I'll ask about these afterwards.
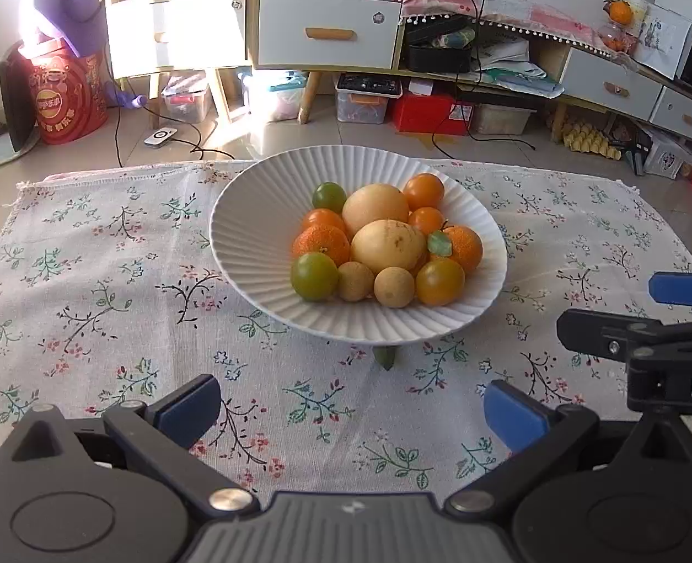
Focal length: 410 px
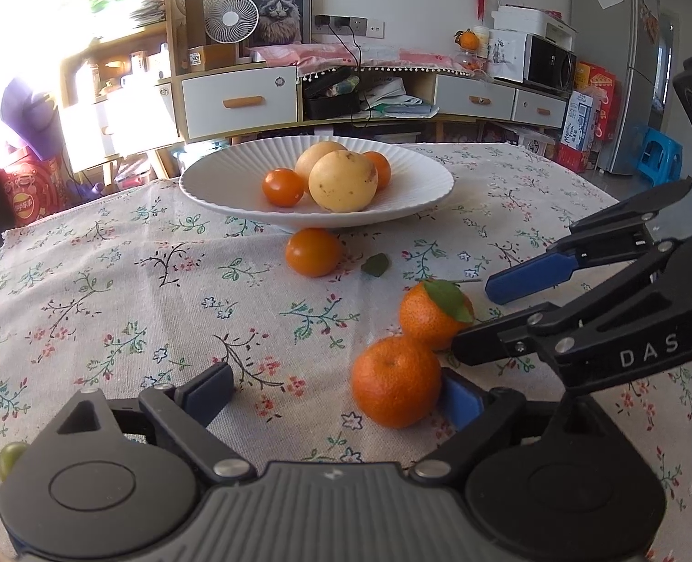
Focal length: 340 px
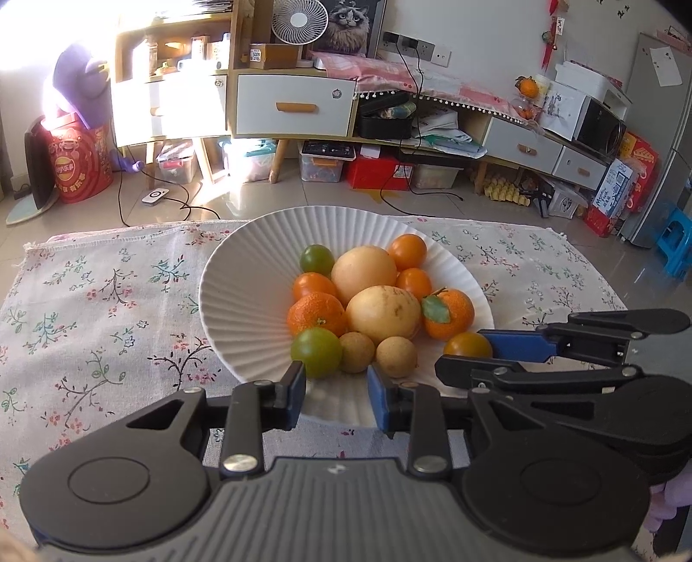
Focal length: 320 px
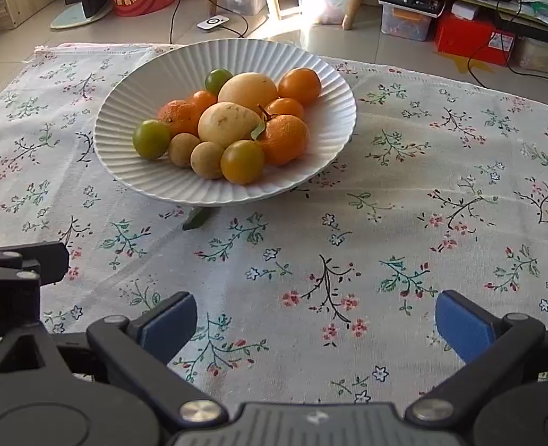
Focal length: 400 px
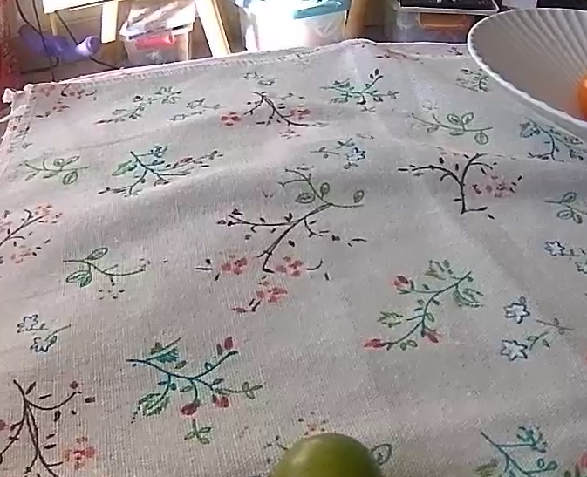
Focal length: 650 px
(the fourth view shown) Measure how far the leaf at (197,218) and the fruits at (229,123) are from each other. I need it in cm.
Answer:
7.2 cm
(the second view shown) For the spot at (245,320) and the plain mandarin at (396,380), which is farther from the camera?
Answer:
the spot at (245,320)
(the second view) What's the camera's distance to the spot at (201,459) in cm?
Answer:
5.9 cm
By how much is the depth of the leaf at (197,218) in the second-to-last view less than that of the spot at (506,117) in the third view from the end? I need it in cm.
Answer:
70.1 cm
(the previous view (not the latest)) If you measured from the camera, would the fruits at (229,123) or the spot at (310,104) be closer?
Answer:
the fruits at (229,123)
